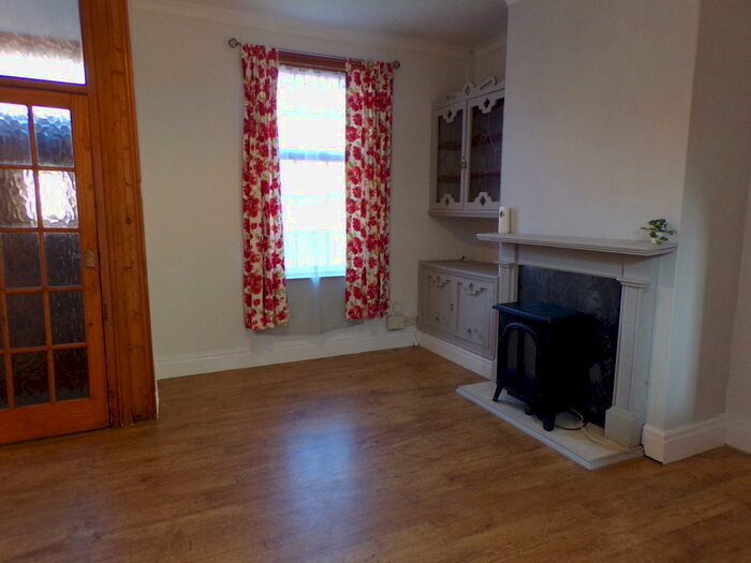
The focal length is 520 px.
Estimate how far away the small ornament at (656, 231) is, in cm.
262.7
